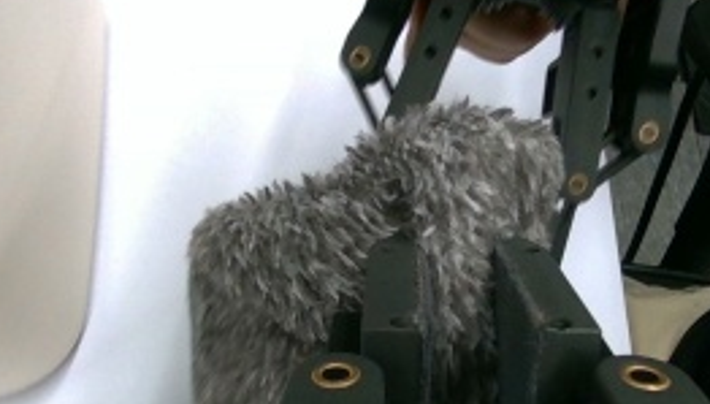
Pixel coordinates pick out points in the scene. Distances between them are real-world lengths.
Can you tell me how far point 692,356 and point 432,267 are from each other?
0.355 metres

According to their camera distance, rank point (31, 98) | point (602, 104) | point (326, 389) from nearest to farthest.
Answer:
1. point (326, 389)
2. point (602, 104)
3. point (31, 98)

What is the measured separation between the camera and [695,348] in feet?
1.213

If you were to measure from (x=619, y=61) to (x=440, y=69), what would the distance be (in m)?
0.050

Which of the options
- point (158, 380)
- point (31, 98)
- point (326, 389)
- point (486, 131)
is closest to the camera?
point (326, 389)

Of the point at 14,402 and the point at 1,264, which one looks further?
the point at 14,402

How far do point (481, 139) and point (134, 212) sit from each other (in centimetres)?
22.9

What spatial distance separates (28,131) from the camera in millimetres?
217

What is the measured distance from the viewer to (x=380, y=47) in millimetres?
157

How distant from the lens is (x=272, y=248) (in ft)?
0.340

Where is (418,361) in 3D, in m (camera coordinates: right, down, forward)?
(0.008, 0.020, 0.073)

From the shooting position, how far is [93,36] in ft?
1.070

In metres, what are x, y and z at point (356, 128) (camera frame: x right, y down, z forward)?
(0.002, -0.040, 0.331)

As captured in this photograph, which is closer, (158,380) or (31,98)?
(31,98)

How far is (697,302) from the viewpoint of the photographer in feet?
1.317

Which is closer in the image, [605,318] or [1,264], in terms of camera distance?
[1,264]

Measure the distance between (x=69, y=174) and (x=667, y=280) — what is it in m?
0.439

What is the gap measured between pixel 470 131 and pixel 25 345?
191 mm

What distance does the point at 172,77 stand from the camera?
346 millimetres

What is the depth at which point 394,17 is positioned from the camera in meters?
0.156

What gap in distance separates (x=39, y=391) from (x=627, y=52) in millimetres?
252

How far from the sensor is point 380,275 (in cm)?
8.8

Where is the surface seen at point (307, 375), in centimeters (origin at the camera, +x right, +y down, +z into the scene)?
(-0.5, 2.0, 6.8)
